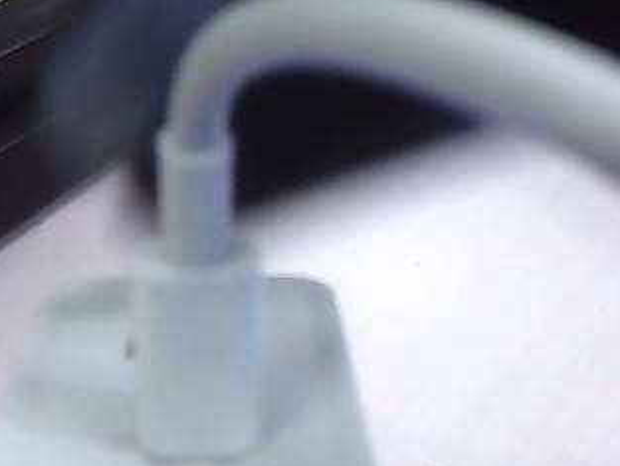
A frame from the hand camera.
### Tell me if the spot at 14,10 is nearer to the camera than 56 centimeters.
Yes

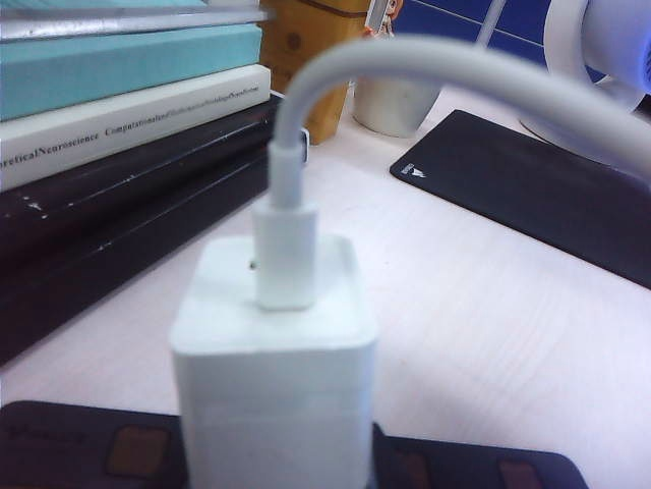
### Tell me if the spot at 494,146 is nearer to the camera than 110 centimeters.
Yes

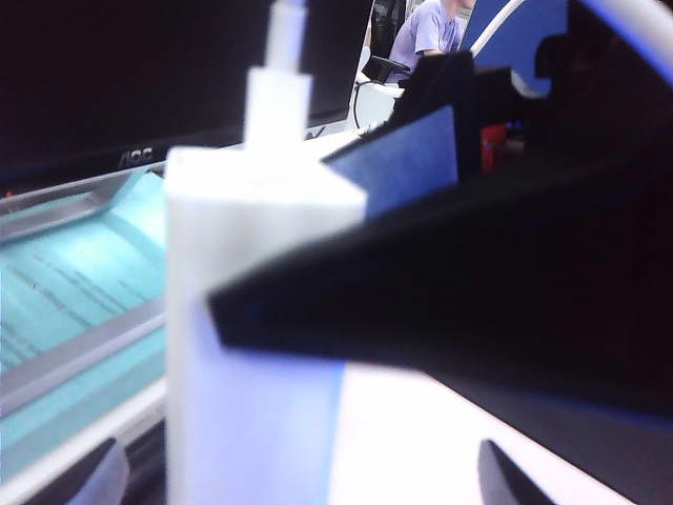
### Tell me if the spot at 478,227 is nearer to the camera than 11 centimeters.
Yes

